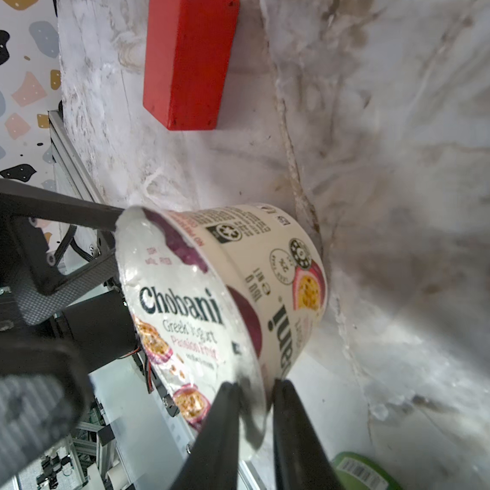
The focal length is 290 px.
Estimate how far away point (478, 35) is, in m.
0.077
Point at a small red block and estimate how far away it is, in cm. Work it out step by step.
Location: (192, 55)
Edges: (146, 50), (230, 56)
Span in the image = √((230 − 146)² + (56 − 50)²) = 84 px
True span ≈ 3.9 cm
Distance from the camera = focal length × true span ÷ span in the image = 290 × 3.9 ÷ 84 = 13.5 cm
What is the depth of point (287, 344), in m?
0.095
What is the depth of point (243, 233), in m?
0.100
